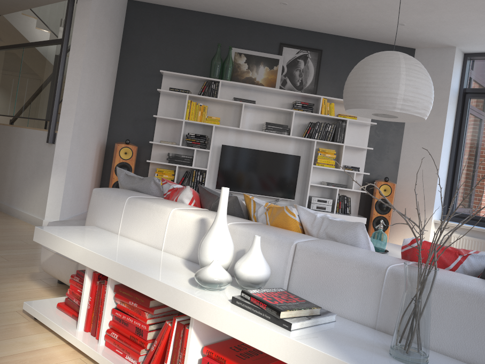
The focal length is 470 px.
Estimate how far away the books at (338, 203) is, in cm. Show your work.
Edge pixels: (338, 193), (337, 213)
Actual span: about 27.5 cm
Span in the image = sqrt((338 - 337)^2 + (213 - 193)^2) = 20 px
Distance = focal length * actual span / span in the image = 470 * 27.5 / 20 = 646.2 cm
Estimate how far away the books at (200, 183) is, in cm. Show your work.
Edge pixels: (202, 170), (198, 192)
Actual span: about 29.2 cm
Span in the image = sqrt((202 - 198)^2 + (192 - 170)^2) = 22 px
Distance = focal length * actual span / span in the image = 470 * 29.2 / 22 = 623.8 cm
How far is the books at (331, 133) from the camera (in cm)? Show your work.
Edge pixels: (333, 124), (327, 141)
Actual span: about 25.2 cm
Span in the image = sqrt((333 - 327)^2 + (141 - 124)^2) = 18 px
Distance = focal length * actual span / span in the image = 470 * 25.2 / 18 = 658.0 cm
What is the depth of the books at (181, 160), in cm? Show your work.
Edge pixels: (167, 157), (193, 161)
Actual span: about 35.5 cm
Span in the image = sqrt((193 - 167)^2 + (161 - 157)^2) = 26 px
Distance = focal length * actual span / span in the image = 470 * 35.5 / 26 = 641.7 cm
